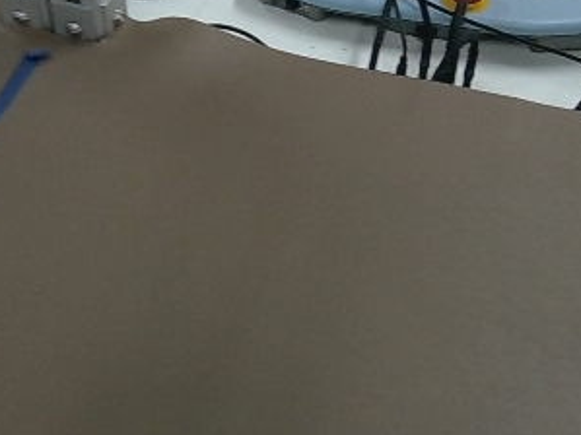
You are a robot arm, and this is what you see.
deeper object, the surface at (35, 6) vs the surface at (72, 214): The surface at (35, 6)
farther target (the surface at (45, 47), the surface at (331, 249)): The surface at (45, 47)
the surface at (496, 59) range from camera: 0.669 metres
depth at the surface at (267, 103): 0.478 metres
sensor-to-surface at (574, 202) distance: 0.433 metres
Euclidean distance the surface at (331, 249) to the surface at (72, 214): 0.122 metres
